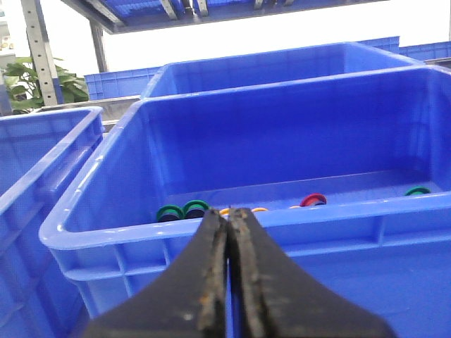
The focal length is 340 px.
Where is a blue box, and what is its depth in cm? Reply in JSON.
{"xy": [307, 63], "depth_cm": 80.4}
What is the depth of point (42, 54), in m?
1.30
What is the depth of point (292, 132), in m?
0.52
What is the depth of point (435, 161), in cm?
49.2
